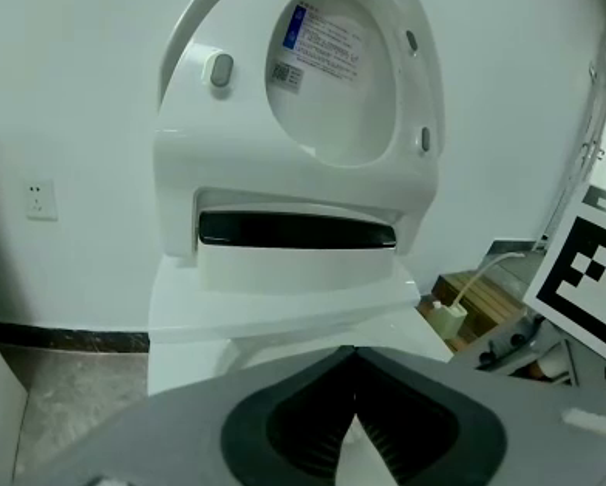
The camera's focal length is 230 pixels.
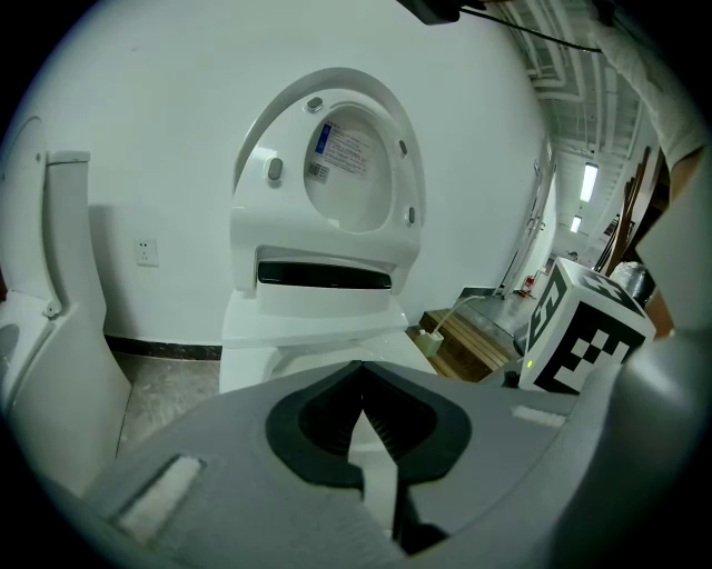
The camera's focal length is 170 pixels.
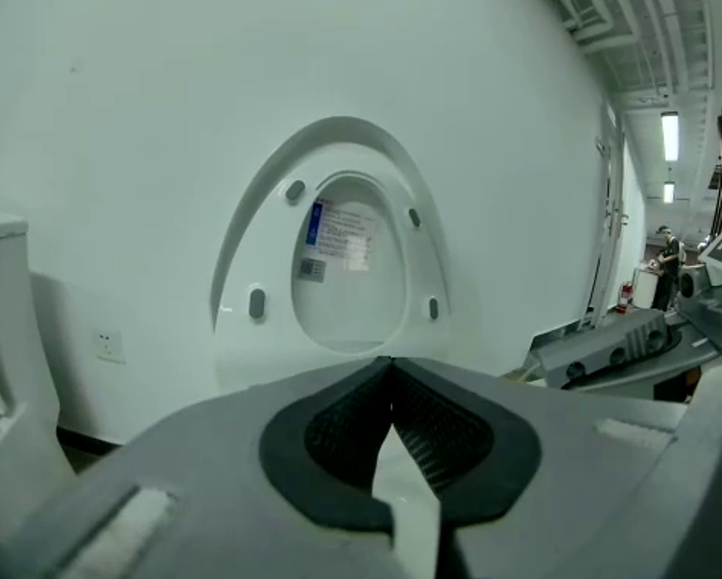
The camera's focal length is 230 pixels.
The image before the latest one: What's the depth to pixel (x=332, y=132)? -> 30.6 cm or so.
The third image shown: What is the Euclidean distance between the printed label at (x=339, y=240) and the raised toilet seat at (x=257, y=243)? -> Roughly 16.1 cm in a straight line.
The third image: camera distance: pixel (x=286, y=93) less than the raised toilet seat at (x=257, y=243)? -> No
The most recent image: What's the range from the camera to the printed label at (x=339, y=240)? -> I'd say 42.6 cm.
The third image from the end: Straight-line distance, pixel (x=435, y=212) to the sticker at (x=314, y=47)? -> 64.6 cm or so.
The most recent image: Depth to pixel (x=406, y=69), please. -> Depth: 41.7 cm.
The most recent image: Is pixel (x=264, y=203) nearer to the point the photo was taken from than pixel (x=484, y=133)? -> Yes
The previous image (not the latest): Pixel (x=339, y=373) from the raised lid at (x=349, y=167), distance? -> I get 41.9 cm.
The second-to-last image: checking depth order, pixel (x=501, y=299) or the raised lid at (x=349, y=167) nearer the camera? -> The closer one is the raised lid at (x=349, y=167).
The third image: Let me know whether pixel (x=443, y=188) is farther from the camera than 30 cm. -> Yes
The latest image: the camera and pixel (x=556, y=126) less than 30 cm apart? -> No
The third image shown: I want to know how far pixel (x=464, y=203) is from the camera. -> Depth: 61.9 cm.
